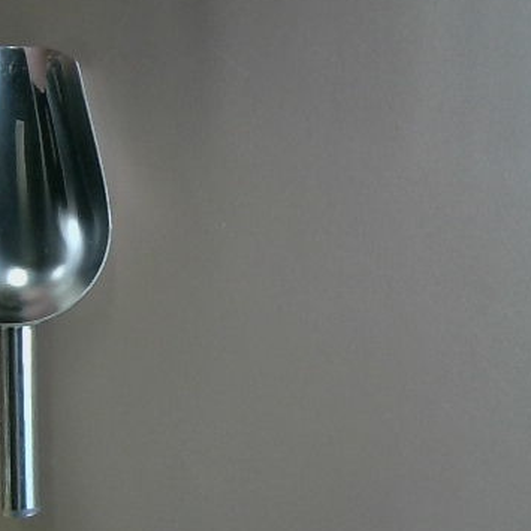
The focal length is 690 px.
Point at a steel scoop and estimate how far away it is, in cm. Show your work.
Position in the image: (11, 181)
Endpoints: (8, 47), (8, 515)
Size in pixels = 515 - 47 = 468 px
Physical size ≈ 23.9 cm
Distance from the camera = focal length · physical size / size in pixels = 690 · 23.9 / 468 = 35.2 cm
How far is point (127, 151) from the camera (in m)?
0.383
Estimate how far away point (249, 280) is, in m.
0.399
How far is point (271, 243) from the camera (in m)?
0.398
